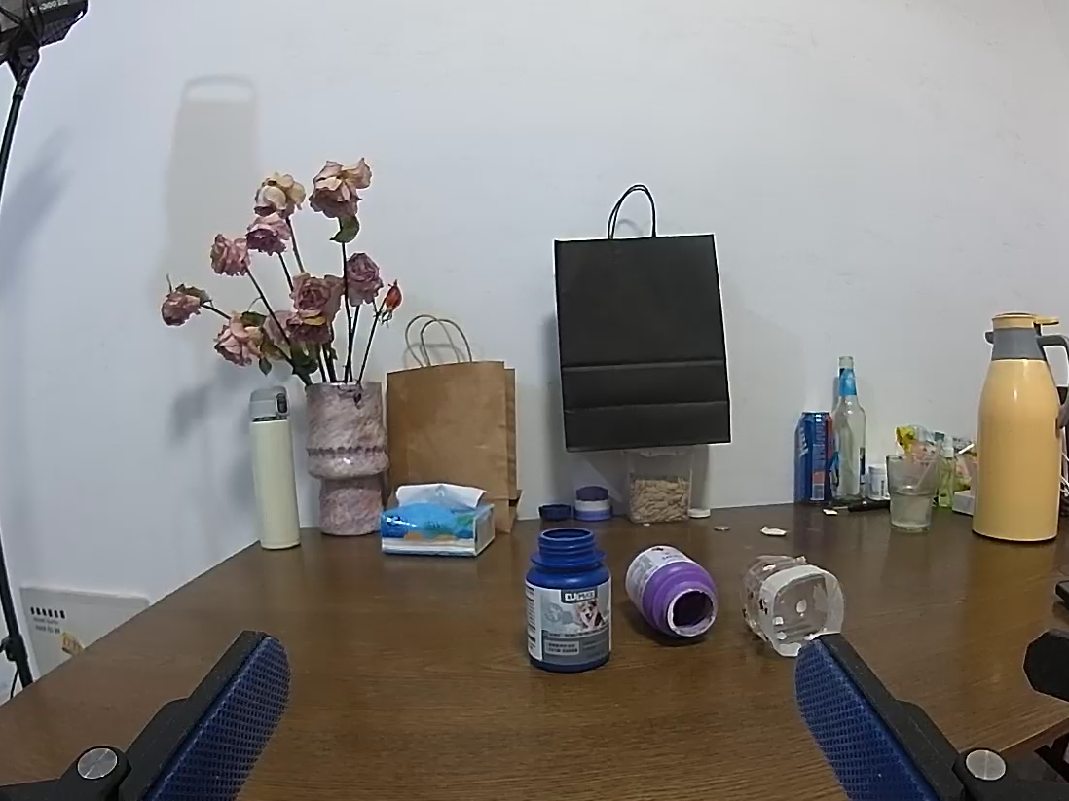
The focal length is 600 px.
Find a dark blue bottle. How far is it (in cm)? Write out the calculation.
Pixel: (570, 600)
Endpoints: (568, 526), (568, 673)
Span in the image = 673 − 526 = 147 px
Real span ≈ 10.8 cm
Depth = focal length × real span / span in the image = 600 × 10.8 / 147 = 44.1 cm
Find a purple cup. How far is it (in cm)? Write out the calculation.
Pixel: (672, 593)
Endpoints: (644, 620), (700, 564)
Span in the image = √((700 − 644)² + (620 − 564)²) = 79 px
Real span ≈ 6.5 cm
Depth = focal length × real span / span in the image = 600 × 6.5 / 79 = 49.4 cm
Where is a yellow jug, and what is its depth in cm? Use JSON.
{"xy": [1022, 432], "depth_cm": 60.6}
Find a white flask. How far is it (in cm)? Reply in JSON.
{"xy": [275, 471], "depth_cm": 81.0}
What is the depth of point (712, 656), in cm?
43.2
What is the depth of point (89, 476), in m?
0.977
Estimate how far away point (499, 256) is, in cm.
97.4
